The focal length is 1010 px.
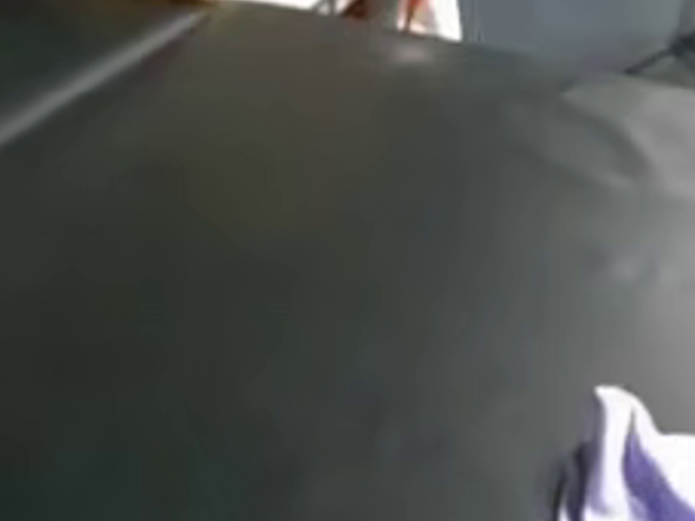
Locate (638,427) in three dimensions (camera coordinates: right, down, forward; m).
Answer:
(0.081, 0.046, 0.268)

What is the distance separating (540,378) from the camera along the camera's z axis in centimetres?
31.1

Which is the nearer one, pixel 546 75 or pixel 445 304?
pixel 445 304

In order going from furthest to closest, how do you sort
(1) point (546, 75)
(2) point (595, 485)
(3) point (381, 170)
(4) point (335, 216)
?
(1) point (546, 75)
(3) point (381, 170)
(4) point (335, 216)
(2) point (595, 485)

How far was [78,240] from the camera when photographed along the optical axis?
366mm

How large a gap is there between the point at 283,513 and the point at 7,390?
0.288 ft

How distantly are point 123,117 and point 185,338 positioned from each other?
0.174 meters

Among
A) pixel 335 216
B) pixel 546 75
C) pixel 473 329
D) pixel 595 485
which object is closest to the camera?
pixel 595 485

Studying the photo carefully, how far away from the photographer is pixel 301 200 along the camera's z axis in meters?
0.410

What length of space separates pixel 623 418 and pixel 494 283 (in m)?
0.100

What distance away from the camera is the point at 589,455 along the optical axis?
0.267m

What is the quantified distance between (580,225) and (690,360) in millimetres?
99

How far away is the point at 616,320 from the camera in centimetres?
34.7

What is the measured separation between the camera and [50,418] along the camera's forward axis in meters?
0.280

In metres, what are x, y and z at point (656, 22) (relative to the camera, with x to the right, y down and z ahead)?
(1.248, -0.958, 4.008)

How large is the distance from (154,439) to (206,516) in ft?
0.107

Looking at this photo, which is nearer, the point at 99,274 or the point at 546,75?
the point at 99,274

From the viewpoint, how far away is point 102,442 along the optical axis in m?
0.272

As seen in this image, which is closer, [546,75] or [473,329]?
[473,329]

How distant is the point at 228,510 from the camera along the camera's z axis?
0.252 metres

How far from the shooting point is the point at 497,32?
3604 millimetres

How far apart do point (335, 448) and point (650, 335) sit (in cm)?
12.9

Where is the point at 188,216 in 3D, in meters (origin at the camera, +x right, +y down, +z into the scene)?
(-0.056, -0.015, 0.389)
